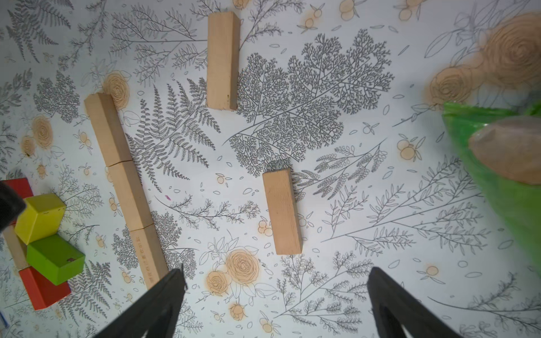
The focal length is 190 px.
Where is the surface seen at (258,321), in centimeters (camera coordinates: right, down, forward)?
(-1.7, 16.2, 21.7)

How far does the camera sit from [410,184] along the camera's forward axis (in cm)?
16.3

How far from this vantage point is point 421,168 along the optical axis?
0.522 ft

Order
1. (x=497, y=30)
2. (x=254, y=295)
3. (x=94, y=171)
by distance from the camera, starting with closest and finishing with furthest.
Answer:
(x=497, y=30), (x=254, y=295), (x=94, y=171)

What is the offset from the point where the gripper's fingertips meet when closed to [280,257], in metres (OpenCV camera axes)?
(0.007, 0.035, 0.105)

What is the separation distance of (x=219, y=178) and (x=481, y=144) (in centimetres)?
20.3

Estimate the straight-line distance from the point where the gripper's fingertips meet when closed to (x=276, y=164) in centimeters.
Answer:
10.9

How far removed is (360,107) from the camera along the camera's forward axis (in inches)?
6.48

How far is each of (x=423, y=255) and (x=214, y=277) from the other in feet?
0.705

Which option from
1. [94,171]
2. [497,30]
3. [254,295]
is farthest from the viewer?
[94,171]

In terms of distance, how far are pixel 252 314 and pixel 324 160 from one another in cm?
18.3

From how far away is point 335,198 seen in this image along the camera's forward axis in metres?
0.179

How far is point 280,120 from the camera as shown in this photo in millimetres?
183

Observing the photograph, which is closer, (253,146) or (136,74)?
(253,146)

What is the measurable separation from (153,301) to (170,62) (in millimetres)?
214

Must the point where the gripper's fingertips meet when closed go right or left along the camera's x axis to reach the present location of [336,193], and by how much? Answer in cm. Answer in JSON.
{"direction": "right", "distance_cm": 5.9}

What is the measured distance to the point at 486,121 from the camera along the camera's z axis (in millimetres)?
101

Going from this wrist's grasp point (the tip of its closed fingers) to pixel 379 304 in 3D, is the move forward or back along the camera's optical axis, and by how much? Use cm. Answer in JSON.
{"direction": "back", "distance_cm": 2.2}

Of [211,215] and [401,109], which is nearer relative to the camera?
[401,109]

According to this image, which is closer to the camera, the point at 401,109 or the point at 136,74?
the point at 401,109

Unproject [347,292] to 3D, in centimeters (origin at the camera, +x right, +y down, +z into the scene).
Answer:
(7.3, 11.3, 18.8)

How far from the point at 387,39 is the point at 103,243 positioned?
0.398 m

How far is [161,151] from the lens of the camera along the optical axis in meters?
0.220

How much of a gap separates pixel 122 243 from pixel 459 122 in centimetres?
36.2

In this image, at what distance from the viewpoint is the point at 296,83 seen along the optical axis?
175 mm

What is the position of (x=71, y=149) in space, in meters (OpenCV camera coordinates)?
(-0.272, -0.026, 0.255)

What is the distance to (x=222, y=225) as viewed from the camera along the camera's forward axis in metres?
0.213
